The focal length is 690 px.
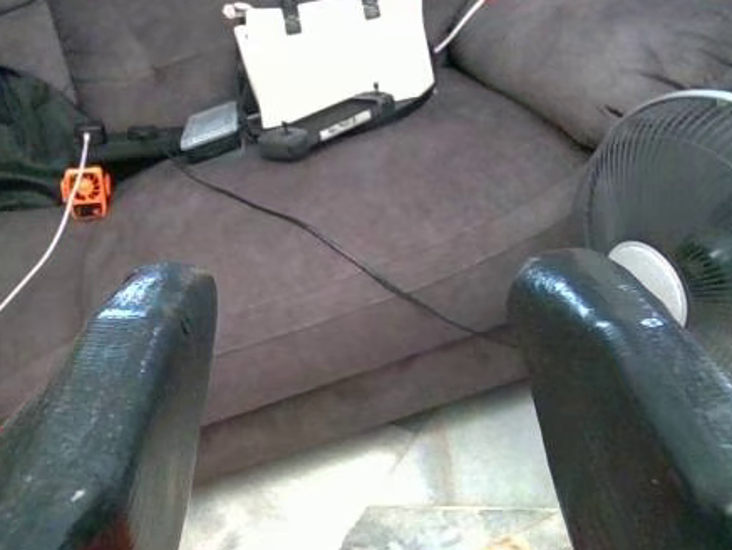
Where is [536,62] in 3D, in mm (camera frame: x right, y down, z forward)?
(230, -287, 923)

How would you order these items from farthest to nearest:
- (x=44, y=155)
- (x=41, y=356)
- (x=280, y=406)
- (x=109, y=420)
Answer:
(x=44, y=155) > (x=280, y=406) > (x=41, y=356) > (x=109, y=420)

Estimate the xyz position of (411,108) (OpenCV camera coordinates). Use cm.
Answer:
(6.5, -24.4, 99.3)

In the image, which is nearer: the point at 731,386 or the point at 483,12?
the point at 731,386

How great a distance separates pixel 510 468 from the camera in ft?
3.272

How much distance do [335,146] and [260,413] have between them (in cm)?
38.0

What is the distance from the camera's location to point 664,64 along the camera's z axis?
786 mm

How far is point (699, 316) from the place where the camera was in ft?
2.075

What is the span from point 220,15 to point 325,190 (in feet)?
1.435

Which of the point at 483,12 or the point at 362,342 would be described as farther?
the point at 483,12

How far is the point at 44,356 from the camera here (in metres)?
0.797

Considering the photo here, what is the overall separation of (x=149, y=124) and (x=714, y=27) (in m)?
0.827

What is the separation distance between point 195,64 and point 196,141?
0.221 metres

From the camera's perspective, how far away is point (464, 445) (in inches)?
41.07

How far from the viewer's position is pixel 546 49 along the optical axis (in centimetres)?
91.1

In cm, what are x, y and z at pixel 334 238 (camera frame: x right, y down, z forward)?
(-4.0, -4.4, 83.2)

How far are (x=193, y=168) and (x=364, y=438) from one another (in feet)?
1.631

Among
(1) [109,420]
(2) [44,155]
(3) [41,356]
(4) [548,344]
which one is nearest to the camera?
(1) [109,420]

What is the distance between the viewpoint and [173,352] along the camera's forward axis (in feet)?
0.242

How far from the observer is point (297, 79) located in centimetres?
100.9

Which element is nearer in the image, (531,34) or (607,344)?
(607,344)

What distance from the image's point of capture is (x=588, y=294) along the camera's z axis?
0.280 ft

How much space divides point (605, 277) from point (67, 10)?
4.076ft
